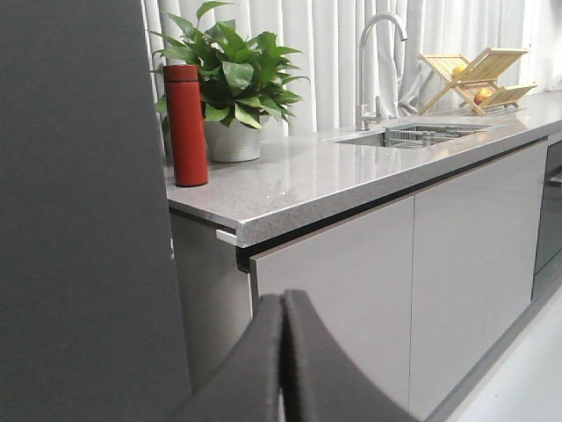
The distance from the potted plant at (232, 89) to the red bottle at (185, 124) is 20.7 cm.
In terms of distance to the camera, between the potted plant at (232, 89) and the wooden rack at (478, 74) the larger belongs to the wooden rack.
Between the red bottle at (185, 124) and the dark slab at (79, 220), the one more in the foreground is the dark slab.
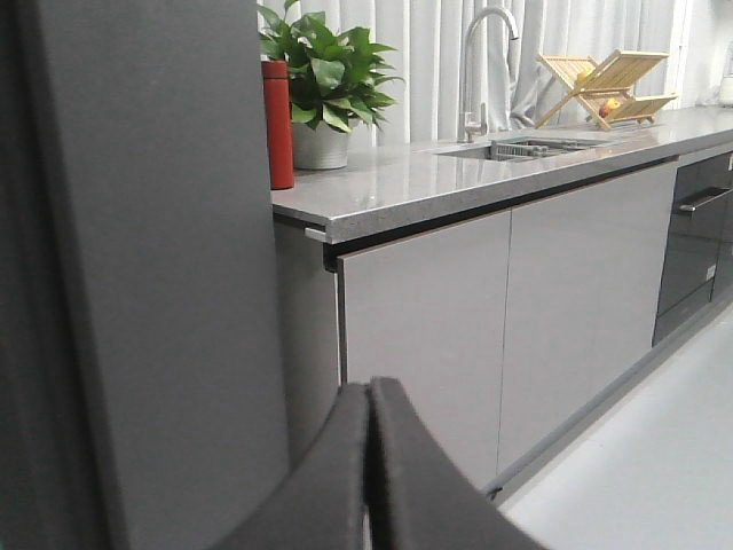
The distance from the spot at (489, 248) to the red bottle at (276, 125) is 50.6 cm.
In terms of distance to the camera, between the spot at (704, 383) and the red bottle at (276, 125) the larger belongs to the spot at (704, 383).
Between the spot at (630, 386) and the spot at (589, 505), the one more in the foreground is the spot at (589, 505).
